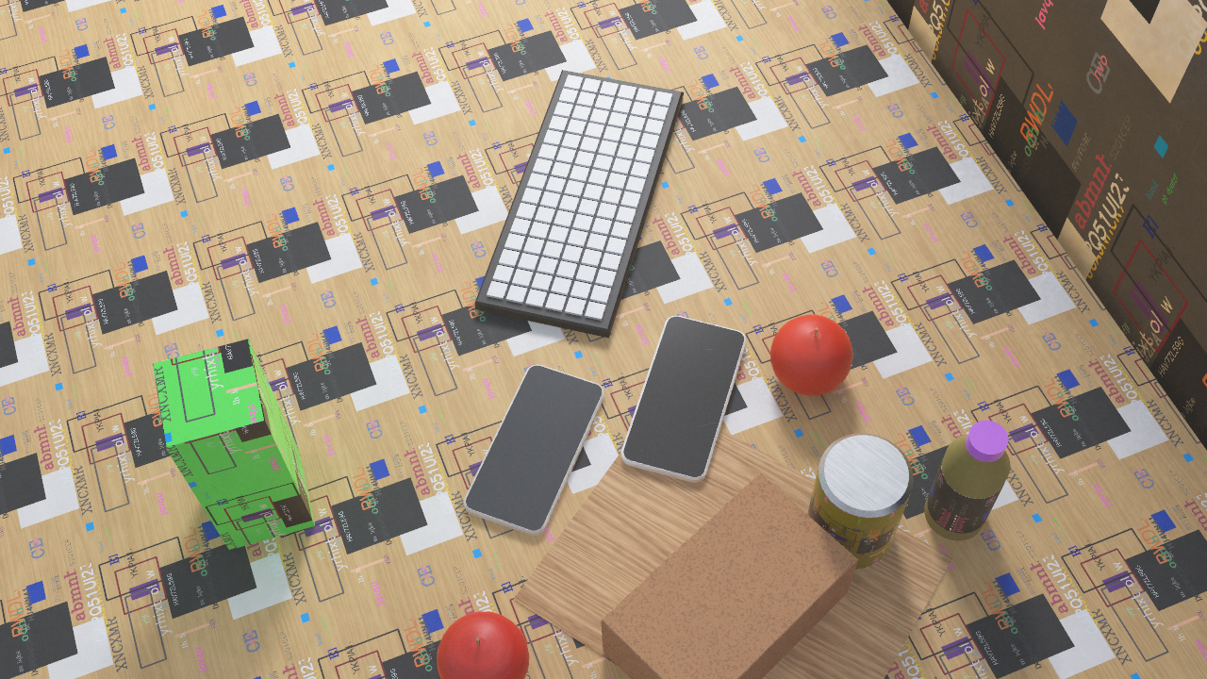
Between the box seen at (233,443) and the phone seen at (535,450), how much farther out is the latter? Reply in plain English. Close to 0.17 meters.
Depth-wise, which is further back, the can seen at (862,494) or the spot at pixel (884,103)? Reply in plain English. The spot at pixel (884,103) is further.
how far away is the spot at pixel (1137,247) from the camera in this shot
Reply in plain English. About 1.22 meters.
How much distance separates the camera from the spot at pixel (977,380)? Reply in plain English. Estimated at 1.27 meters.
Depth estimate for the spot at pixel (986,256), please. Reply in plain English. 1.34 meters, roughly.
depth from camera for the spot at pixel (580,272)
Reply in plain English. I'd estimate 1.32 meters.
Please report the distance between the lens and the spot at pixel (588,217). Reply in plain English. I'd estimate 1.35 meters.
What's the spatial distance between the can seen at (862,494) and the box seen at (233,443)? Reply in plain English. Close to 0.48 meters.
